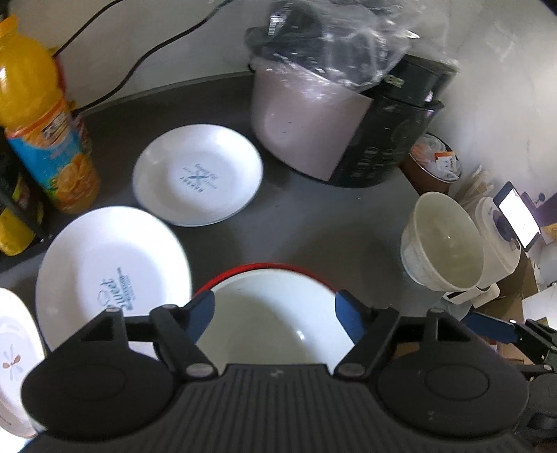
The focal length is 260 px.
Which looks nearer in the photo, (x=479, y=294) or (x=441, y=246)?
(x=441, y=246)

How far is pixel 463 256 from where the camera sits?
343 millimetres

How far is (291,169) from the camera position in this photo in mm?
399

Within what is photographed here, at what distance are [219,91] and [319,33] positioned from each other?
30.7 centimetres

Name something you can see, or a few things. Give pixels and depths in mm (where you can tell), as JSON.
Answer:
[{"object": "red bowl", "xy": [251, 267], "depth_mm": 227}, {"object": "white bowl", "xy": [267, 313], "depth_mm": 248}, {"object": "crossed logo", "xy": [198, 174], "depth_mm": 359}, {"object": "clear plastic bag", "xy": [341, 42]}, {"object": "orange juice bottle", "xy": [45, 132]}, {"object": "electric cooker", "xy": [334, 128], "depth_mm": 284}]

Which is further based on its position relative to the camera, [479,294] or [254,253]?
[479,294]

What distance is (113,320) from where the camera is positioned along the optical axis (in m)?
0.079

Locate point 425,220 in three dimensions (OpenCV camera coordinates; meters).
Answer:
(0.238, -0.021, 0.364)

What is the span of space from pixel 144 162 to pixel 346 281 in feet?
1.068

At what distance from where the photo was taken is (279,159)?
0.369 m

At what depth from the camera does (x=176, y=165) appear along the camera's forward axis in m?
0.358

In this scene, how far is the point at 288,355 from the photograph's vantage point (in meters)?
0.255

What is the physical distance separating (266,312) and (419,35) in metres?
0.319

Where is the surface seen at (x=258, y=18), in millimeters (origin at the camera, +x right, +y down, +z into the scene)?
(-31, -369, 334)

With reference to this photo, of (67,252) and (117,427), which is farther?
(67,252)

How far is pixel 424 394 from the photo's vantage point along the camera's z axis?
4.5cm

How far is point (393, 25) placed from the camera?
6.43 inches

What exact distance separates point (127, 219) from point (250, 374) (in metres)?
0.287
